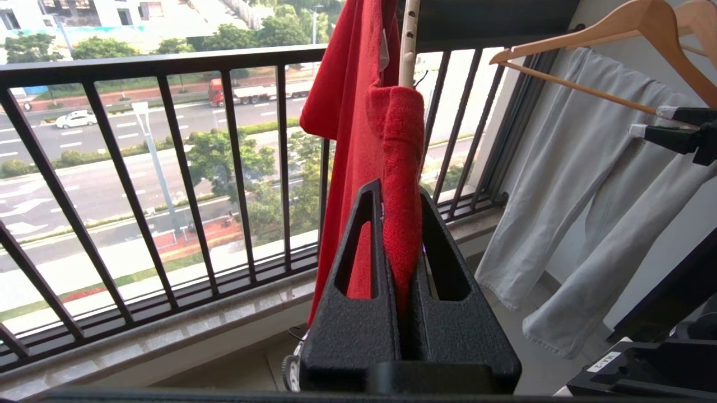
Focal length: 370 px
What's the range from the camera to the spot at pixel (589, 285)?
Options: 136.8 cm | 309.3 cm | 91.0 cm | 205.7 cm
91.0 cm
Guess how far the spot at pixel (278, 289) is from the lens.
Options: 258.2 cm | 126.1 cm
126.1 cm
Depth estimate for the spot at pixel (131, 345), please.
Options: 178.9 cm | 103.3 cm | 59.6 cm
103.3 cm
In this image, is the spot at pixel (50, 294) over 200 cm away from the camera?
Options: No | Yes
No
